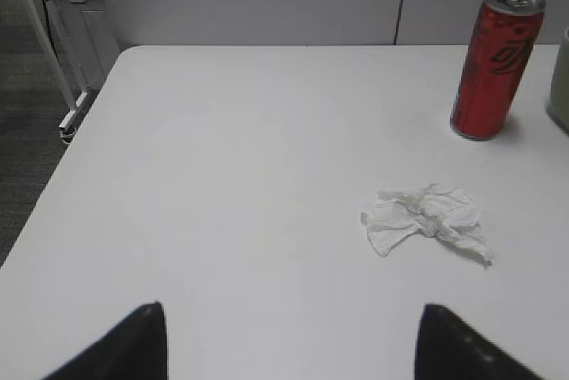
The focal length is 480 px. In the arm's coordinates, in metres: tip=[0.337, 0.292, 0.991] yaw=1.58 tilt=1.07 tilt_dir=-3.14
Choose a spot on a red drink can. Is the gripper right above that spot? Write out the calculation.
Red drink can: at (508, 26)
Going straight down, the gripper lands: below the picture
Offset right in the picture ≈ 0.196 m
Offset up in the picture ≈ 0.354 m
Picture right, in the arm's axes = (cos(yaw), sin(yaw)) = (cos(1.58), sin(1.58)) = (-0.009, 1.000)
Picture up, in the arm's axes = (-sin(yaw), cos(yaw)) = (-1.000, -0.009)
Move = offset right * picture right + offset up * picture up = 0.196 * (-0.009, 1.000) + 0.354 * (-1.000, -0.009) = (-0.356, 0.193) m
Goal = tip + move = (0.337, 0.292) + (-0.356, 0.193) = (-0.019, 0.485) m
Length of the move = sqrt((-0.356)^2 + 0.193^2) = 0.405 m
Lined up (within 0.02 m)? 0.405 >= 0.02, so no
